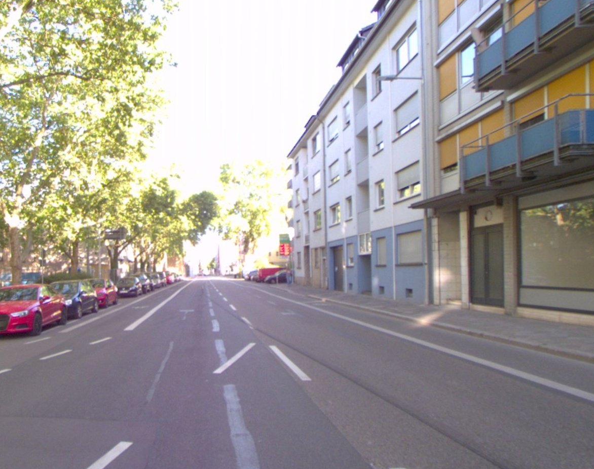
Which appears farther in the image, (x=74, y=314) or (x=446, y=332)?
(x=74, y=314)

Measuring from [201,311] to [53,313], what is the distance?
23.0ft

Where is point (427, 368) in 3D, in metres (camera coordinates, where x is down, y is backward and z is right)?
(2.27, -8.18, 2.04)

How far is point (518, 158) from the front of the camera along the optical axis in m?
12.0

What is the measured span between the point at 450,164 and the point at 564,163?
7.44m

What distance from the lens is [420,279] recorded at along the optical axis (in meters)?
19.9

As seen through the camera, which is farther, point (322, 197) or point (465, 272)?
point (322, 197)

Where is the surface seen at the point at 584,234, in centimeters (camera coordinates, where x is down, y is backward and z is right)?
(12, -1488, 760)

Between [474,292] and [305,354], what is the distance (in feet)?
29.3

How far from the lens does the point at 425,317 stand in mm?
15783

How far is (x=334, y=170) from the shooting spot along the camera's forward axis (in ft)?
107

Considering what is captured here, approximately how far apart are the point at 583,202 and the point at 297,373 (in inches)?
334

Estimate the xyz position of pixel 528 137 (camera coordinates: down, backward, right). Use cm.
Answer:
(-207, -1182, 484)

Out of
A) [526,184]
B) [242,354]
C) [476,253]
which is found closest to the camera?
[242,354]

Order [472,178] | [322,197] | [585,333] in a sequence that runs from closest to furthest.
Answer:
[585,333] → [472,178] → [322,197]

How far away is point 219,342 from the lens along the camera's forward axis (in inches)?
414

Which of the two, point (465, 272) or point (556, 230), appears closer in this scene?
point (556, 230)

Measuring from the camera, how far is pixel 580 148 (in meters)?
10.7

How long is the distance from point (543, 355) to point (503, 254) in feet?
18.8

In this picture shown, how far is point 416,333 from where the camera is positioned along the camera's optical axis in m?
13.0

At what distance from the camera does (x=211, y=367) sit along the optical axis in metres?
7.73

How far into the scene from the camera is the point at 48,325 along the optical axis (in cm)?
1199

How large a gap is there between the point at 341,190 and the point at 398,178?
8332 mm
